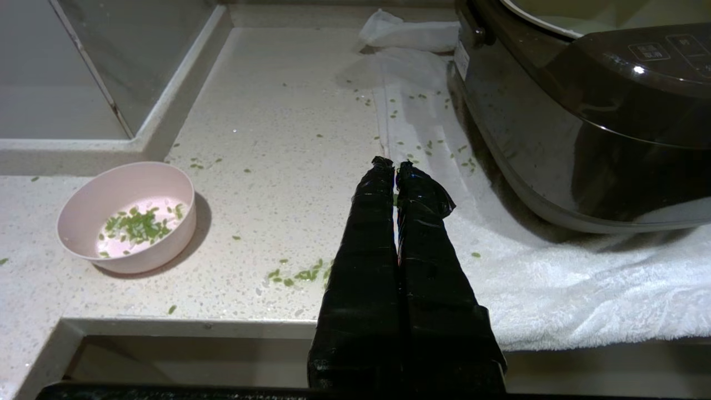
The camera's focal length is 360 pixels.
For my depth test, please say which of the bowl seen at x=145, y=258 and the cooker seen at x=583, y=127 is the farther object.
The bowl, I'd say.
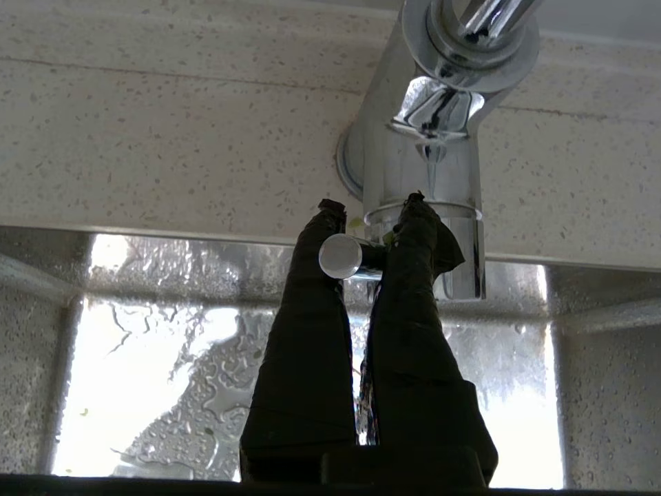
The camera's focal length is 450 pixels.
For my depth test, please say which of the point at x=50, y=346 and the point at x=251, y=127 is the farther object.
The point at x=50, y=346, I'd say.
